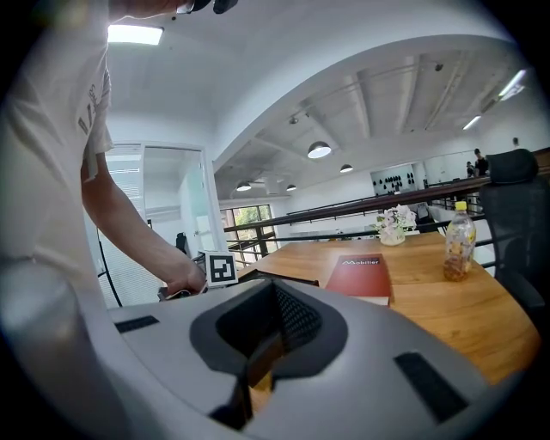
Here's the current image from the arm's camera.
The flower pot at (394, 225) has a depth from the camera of 47cm.
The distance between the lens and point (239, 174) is 534cm.
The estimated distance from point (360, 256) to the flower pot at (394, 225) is 24cm.
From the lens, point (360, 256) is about 45cm away.
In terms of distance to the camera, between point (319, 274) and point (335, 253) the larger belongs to point (335, 253).
